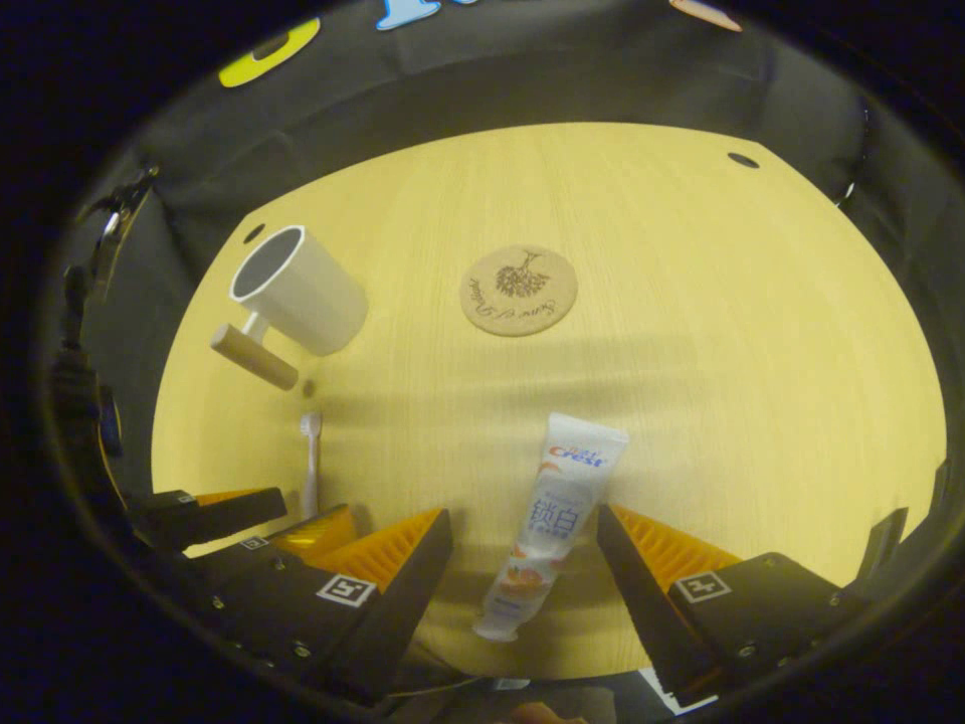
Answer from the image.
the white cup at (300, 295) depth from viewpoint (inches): 6.7
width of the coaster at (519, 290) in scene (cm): 9.2
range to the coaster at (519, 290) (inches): 9.5
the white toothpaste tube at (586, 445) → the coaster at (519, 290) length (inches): 5.5
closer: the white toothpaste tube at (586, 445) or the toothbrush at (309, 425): white toothpaste tube
